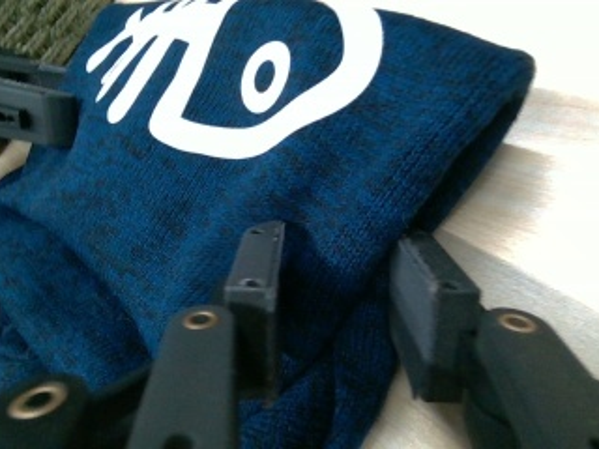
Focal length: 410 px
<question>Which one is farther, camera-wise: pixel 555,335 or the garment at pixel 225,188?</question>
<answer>the garment at pixel 225,188</answer>
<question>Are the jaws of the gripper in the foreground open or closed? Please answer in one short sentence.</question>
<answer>The jaws of the gripper in the foreground are open.</answer>
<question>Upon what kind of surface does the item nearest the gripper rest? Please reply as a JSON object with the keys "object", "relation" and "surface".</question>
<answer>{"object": "dark blue fabric item", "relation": "on", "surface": "pale, light-coloured surface"}</answer>
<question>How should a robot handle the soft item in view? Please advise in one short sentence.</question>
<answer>Pinch a fold of the fabric firmly and lift it slowly to avoid snagging or stretching the knit.</answer>
